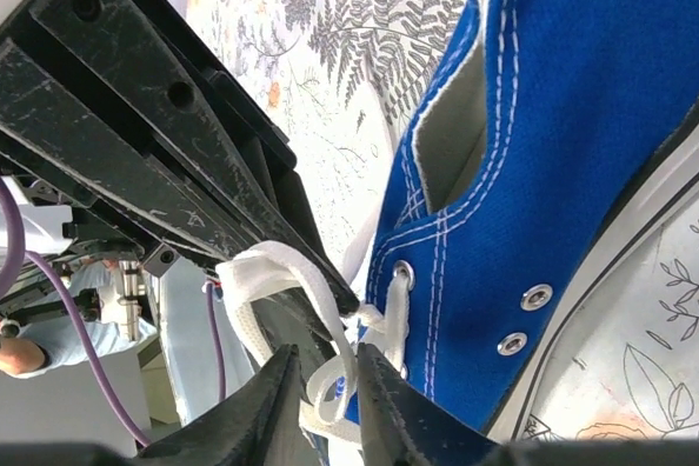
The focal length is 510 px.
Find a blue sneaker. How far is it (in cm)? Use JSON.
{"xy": [594, 102], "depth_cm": 9.6}
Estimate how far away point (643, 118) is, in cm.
10.0
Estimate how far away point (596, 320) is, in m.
0.159
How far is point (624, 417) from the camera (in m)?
0.154
